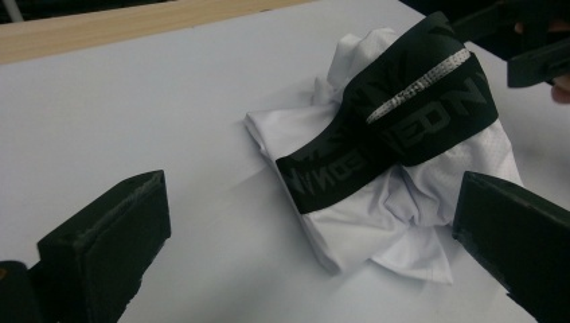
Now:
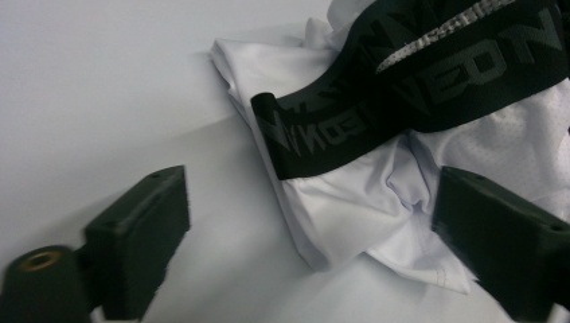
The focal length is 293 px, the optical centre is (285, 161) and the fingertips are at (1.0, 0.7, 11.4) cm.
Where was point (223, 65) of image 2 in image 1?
[254, 131]
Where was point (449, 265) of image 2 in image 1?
[437, 264]
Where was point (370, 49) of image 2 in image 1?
[358, 107]
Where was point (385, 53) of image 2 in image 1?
[369, 110]
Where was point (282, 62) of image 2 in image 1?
[298, 121]
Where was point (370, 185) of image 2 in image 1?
[371, 208]
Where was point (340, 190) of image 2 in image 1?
[347, 215]
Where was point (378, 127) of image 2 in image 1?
[375, 161]
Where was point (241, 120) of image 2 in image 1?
[271, 170]
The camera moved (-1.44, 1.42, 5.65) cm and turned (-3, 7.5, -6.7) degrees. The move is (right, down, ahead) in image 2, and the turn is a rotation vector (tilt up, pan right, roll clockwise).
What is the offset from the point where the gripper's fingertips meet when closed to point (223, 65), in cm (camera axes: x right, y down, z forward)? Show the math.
Match in image 1: (254, 131)
Lens distortion: small
Without the rotation = (254, 131) rotated by (3, -7.5, 6.7) degrees = (219, 109)
Parallax in y = 109 - 65 = 44 px
Pixels from centre = 109 - 161 = -52 px
Depth = (focal length * move down - pixels from centre * move ahead) / parallax = (293 * 1.42 - (-52) * 5.65) / 44 = (416.06 - (-293.8)) / 44 = 709.86 / 44 = 16.1 cm
Right of the camera = (x - centre x) * depth / focal length = (223 - 285) * 16.1 / 293 = -3.4 cm
Down from the camera = (y - centre y) * depth / focal length = (65 - 161) * 16.1 / 293 = -5.3 cm
Offset = (right, down, depth) - fingertips = (-3.4, -5.3, 16.1) - (1.0, 0.7, 11.4) = (-4.4, -6.0, 4.7) cm
Would closing now pinch that exact spot? no
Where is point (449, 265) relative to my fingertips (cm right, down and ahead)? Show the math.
Match in image 1: (437, 264)
Lens distortion: small
Without the rotation = (437, 264) rotated by (3, -7.5, 6.7) degrees = (378, 256)
Parallax in x = 378 - 449 = -71 px
Pixels from centre = 378 - 285 = 93 px
Depth = (focal length * move right - pixels from centre * move ahead) / parallax = (293 * (-1.44) - 93 * 5.65) / (-71) = (-421.92 - 525.45) / (-71) = -947.37 / (-71) = 13.3 cm
Right of the camera = (x - centre x) * depth / focal length = (449 - 285) * 13.3 / 293 = 7.4 cm
Down from the camera = (y - centre y) * depth / focal length = (265 - 161) * 13.3 / 293 = 4.7 cm
Offset = (right, down, depth) - fingertips = (7.4, 4.7, 13.3) - (1.0, 0.7, 11.4) = (6.4, 4.0, 1.9) cm
Would closing now pinch that exact spot? no
